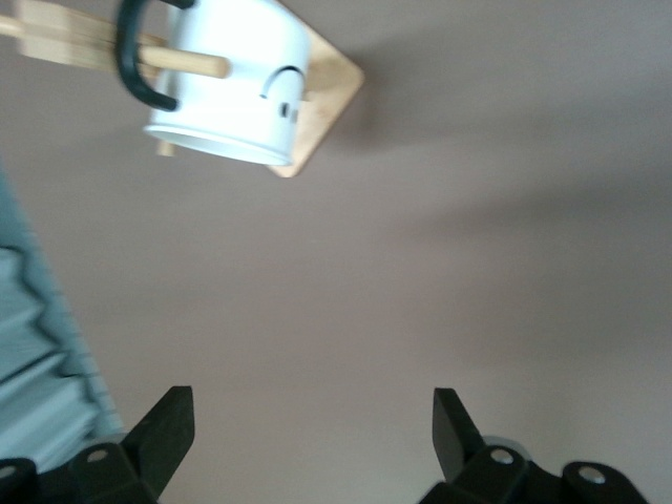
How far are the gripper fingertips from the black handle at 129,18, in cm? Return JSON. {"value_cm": 20.7}
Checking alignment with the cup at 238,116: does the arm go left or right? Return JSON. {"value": "left"}
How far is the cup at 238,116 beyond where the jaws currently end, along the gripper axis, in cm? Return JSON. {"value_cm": 8.1}
